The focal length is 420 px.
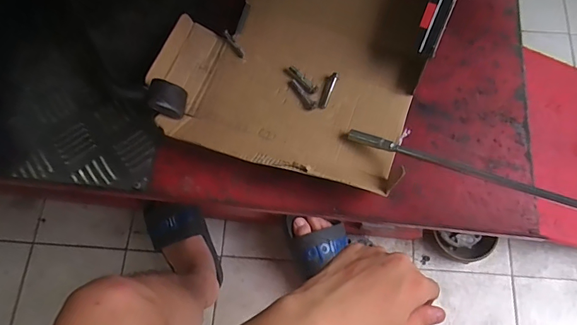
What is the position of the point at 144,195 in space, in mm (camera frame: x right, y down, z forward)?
(-146, 34, 420)

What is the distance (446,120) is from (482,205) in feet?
0.310

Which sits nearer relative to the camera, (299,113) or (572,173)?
(299,113)

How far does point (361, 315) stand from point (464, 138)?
0.230m

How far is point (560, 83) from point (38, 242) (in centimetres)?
114.4

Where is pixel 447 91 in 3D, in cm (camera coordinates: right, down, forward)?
(17.2, -7.7, 44.9)

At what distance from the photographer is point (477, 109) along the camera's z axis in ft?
1.450

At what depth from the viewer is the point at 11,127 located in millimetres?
435

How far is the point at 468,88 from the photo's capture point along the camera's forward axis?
45.0 centimetres

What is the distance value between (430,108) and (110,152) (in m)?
0.338

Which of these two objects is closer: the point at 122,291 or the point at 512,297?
the point at 122,291

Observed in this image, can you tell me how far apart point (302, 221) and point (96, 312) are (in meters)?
0.468

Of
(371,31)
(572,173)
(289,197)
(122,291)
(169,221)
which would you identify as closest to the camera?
(122,291)

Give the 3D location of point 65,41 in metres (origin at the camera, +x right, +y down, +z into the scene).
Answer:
(-0.243, -0.131, 0.455)

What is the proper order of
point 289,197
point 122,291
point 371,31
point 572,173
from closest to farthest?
point 122,291, point 289,197, point 371,31, point 572,173

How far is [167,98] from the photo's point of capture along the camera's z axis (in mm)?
410

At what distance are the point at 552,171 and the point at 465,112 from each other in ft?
1.856

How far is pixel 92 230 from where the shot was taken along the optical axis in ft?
2.841

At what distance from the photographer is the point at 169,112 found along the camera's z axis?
1.354 ft

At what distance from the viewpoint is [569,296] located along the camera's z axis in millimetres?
806

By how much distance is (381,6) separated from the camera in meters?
0.455

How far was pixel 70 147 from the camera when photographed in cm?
42.9

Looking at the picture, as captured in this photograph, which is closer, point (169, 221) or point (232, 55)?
point (232, 55)
